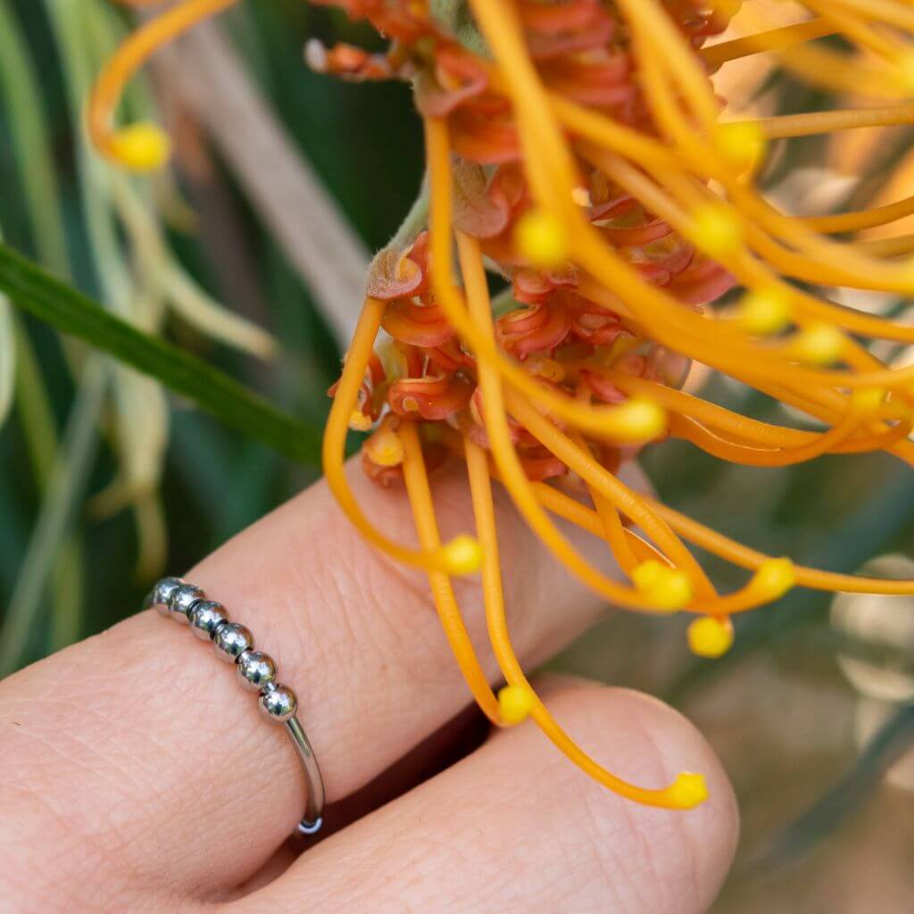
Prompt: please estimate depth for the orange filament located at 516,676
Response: 99 millimeters

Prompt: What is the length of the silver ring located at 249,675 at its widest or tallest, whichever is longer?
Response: 20 millimeters

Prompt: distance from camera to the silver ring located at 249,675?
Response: 113 millimeters

